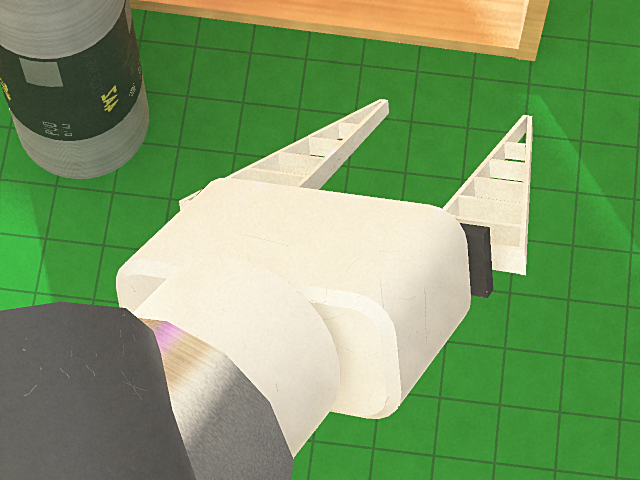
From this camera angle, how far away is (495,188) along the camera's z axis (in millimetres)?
608

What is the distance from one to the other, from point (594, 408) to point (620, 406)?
0.44 inches

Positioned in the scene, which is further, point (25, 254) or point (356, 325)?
point (25, 254)

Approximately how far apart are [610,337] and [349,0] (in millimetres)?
196

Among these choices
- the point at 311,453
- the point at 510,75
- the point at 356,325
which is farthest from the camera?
the point at 510,75

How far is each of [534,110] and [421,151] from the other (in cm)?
5.6

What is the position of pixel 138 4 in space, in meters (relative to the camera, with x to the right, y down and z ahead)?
(-0.084, -0.109, 0.859)

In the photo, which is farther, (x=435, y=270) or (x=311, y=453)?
(x=311, y=453)

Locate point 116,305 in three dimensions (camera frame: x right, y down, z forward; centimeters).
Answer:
(-8.8, 2.8, 80.8)

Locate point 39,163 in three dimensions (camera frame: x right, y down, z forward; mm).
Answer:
(-125, -34, 830)

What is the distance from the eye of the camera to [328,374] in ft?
1.702

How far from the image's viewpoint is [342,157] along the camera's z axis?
64.3 cm

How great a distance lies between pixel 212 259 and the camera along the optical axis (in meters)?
0.525

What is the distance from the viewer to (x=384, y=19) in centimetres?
85.2

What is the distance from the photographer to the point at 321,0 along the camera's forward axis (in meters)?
0.855

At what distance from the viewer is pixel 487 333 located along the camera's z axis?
804 millimetres

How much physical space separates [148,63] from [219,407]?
0.409m

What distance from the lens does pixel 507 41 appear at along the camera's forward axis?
84.8cm

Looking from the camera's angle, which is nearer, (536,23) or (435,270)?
(435,270)

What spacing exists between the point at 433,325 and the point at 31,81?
0.265 m

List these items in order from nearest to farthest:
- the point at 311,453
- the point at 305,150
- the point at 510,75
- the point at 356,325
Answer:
the point at 356,325, the point at 305,150, the point at 311,453, the point at 510,75

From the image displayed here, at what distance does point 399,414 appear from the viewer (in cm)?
79.0

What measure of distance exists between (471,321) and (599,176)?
91 millimetres
